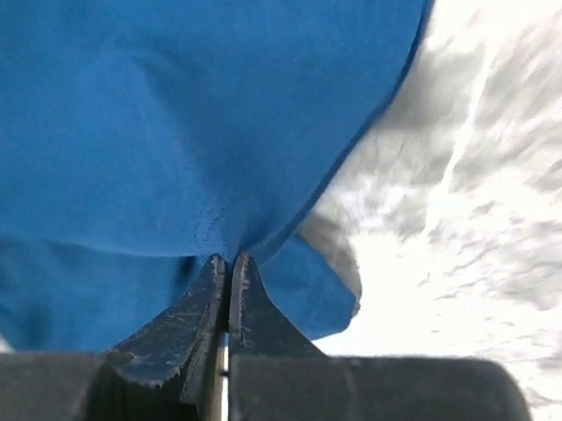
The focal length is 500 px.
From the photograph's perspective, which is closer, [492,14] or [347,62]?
[492,14]

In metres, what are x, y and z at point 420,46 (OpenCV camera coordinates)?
(0.072, -0.085, 0.260)

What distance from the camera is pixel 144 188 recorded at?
0.305 meters

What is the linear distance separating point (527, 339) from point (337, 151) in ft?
0.453

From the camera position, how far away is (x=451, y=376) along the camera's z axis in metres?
0.034

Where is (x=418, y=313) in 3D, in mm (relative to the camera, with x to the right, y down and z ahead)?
(76, 57, 279)

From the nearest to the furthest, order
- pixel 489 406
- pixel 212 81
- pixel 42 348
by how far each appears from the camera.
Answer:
pixel 489 406
pixel 212 81
pixel 42 348

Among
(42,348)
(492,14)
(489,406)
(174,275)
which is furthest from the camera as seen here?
(42,348)

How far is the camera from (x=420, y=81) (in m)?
0.262

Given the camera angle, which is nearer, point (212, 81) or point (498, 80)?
point (498, 80)

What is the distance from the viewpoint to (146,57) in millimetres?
300

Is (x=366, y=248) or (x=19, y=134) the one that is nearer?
(x=366, y=248)

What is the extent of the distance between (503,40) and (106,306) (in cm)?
29.7

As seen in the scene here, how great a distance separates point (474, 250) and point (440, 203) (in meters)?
0.030

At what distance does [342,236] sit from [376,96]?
80 millimetres

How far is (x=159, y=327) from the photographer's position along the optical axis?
0.090 meters

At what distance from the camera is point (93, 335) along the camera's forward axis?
1.172ft

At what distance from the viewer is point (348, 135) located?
0.274 m

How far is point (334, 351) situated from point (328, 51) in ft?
0.570

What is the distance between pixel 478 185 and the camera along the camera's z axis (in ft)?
0.851

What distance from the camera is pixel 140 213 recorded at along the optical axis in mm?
307

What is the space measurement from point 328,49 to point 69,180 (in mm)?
186

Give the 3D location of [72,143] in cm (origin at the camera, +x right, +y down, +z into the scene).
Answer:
(-13.9, -4.5, 32.0)
